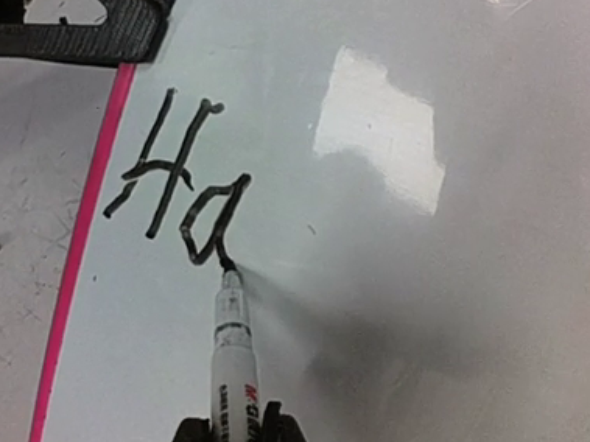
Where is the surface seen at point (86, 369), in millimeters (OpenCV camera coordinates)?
(-69, 51, 167)

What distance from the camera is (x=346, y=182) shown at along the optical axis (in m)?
0.128

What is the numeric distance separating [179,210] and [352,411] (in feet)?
0.240

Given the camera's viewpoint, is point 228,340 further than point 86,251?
No

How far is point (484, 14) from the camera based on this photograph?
110mm

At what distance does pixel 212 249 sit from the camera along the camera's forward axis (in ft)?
0.468

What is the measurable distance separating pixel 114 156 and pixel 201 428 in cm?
8.6

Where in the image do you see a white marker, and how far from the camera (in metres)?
[231, 380], 0.105 metres

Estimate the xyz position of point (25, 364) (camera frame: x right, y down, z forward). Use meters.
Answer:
(-0.152, 0.086, 0.274)

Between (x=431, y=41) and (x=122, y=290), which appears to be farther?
(x=122, y=290)

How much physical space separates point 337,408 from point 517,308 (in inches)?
2.20

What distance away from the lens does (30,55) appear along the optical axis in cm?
13.0

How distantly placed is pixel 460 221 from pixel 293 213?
0.134ft

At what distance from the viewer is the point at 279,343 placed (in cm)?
14.4

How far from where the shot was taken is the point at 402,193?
4.93 inches

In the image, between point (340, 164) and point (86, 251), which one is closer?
point (340, 164)

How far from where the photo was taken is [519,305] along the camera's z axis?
0.123m

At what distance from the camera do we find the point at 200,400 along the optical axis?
0.157m
